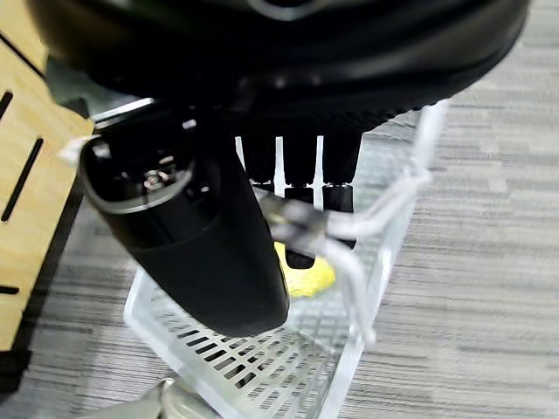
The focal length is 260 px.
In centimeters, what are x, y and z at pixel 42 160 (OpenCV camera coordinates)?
(-50.7, -12.4, 56.3)

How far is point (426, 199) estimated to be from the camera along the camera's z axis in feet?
2.156

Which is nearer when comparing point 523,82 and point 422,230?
point 422,230

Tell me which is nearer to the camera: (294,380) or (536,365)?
(294,380)

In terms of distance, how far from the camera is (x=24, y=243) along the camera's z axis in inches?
20.82

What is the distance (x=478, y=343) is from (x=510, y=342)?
0.210 feet

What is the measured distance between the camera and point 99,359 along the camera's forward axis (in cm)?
56.9

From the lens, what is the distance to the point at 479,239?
23.95 inches

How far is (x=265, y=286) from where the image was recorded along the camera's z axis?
79 millimetres

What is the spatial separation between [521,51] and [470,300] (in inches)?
33.22

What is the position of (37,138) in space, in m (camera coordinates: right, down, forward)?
(-0.507, -0.168, 0.553)

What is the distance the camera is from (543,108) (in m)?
0.735

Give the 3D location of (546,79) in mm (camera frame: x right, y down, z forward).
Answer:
(808, -417, 775)

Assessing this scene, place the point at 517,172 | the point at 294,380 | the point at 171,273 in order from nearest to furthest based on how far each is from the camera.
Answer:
the point at 171,273
the point at 294,380
the point at 517,172

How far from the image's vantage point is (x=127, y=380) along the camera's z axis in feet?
1.807

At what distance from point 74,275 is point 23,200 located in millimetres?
215

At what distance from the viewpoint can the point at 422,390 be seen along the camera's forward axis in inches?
19.96

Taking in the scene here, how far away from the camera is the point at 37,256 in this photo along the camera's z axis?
0.556 meters

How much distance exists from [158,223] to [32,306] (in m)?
0.807

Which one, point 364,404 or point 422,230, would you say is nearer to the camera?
point 364,404

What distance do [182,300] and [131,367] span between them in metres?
0.638

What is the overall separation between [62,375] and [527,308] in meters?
0.998

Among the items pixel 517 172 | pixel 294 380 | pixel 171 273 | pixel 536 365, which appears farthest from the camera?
pixel 517 172
